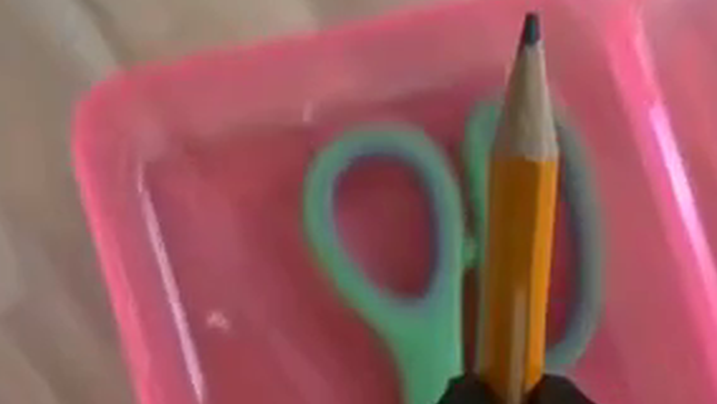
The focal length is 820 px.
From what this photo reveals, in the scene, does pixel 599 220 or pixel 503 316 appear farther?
pixel 599 220

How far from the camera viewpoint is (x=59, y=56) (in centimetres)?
20.9

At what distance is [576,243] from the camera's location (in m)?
0.210

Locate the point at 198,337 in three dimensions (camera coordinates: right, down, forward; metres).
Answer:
(-0.038, 0.033, 0.199)

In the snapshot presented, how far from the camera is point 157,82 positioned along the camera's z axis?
210 mm

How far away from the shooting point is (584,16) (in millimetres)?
225

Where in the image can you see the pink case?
[162,299]

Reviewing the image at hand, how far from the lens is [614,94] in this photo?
221 mm

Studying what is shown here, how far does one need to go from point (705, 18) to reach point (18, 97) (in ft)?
0.596

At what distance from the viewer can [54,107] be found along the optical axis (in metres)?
0.206

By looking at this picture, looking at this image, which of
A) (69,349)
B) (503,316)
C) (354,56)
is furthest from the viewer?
(354,56)

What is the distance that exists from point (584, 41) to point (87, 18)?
128mm

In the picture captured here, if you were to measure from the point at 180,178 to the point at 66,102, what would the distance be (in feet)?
0.105

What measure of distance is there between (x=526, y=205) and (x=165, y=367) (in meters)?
0.129

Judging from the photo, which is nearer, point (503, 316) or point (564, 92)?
point (503, 316)

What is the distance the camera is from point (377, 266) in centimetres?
20.6

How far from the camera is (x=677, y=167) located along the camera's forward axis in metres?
0.217

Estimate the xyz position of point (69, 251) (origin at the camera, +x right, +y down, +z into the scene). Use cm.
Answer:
(-6.8, 1.2, 20.0)
